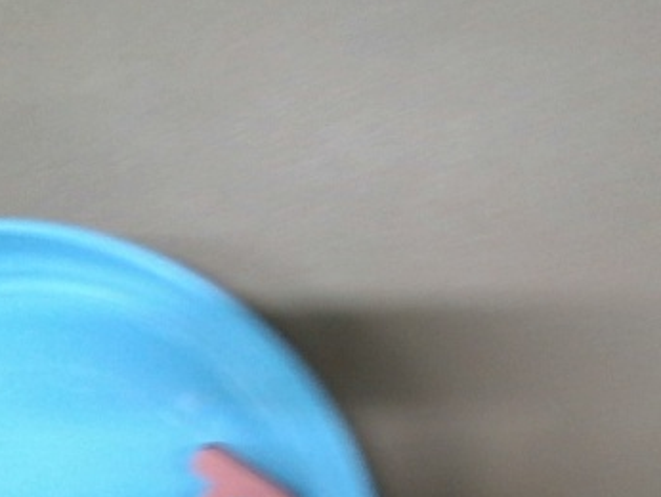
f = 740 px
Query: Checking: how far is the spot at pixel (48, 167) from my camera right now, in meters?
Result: 0.21 m
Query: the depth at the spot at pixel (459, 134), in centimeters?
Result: 21 cm
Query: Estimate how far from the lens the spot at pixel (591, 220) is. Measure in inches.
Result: 8 in
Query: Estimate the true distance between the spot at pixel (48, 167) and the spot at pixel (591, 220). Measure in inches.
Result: 6 in
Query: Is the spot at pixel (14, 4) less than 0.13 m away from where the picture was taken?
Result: No
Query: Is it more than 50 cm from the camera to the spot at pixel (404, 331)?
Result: No
